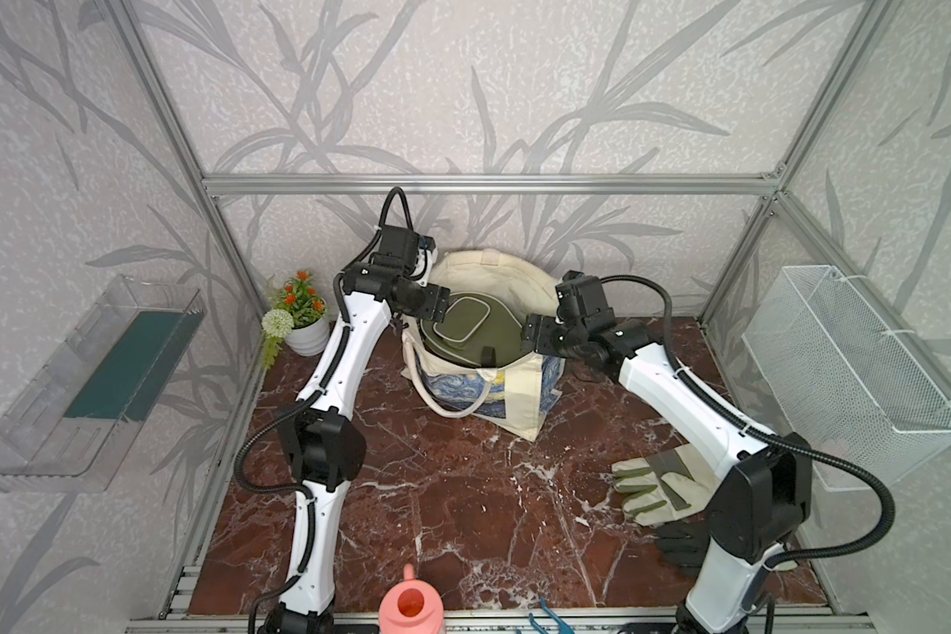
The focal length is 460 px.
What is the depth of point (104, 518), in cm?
73.6
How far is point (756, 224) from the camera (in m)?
1.028
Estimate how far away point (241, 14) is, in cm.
75.5
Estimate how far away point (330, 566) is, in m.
0.672
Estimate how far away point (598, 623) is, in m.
0.787
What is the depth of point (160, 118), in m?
0.837
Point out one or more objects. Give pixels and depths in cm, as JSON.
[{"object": "pink watering can", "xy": [413, 629], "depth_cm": 66.9}]
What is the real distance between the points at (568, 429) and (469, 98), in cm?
69.5
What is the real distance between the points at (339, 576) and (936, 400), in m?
0.950
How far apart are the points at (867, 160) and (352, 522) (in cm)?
111.0
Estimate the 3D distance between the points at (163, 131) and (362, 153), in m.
0.358
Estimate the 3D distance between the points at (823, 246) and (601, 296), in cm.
50.5
